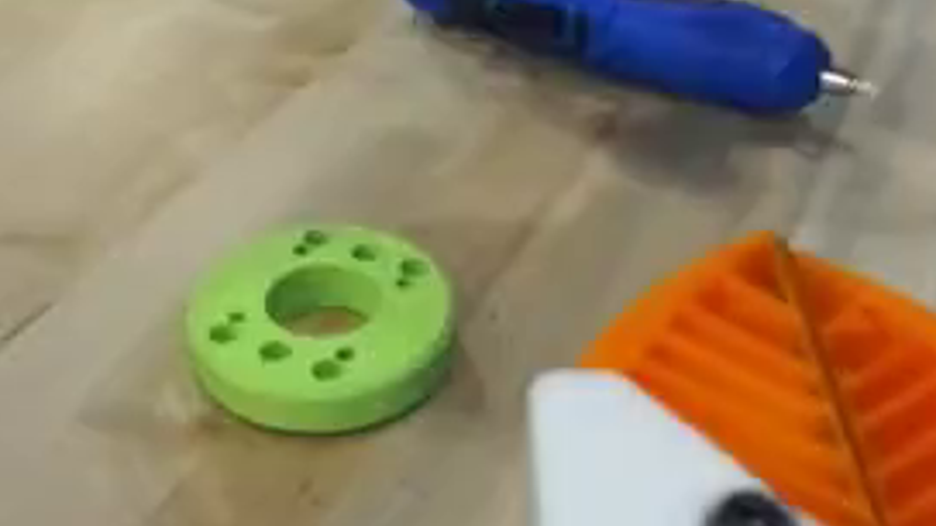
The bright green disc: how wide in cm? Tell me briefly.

Best guess: 8.5 centimeters.

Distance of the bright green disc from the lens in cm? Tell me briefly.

Maybe 43.2 centimeters.

